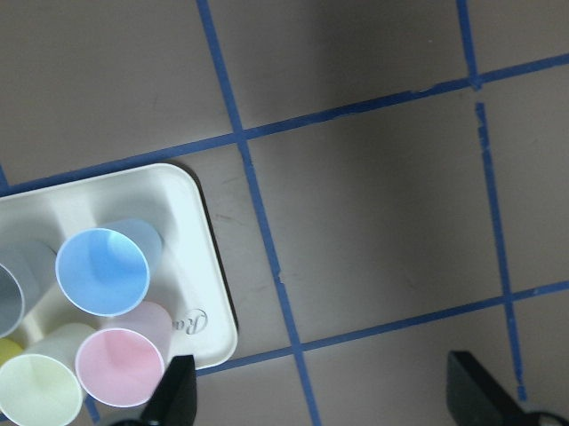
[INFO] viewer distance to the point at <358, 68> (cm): 40
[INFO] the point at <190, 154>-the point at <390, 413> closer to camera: point at <190, 154>
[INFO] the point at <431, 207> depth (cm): 43
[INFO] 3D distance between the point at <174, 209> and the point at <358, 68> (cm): 23
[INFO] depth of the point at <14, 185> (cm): 41
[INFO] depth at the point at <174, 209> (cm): 42
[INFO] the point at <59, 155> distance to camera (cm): 41
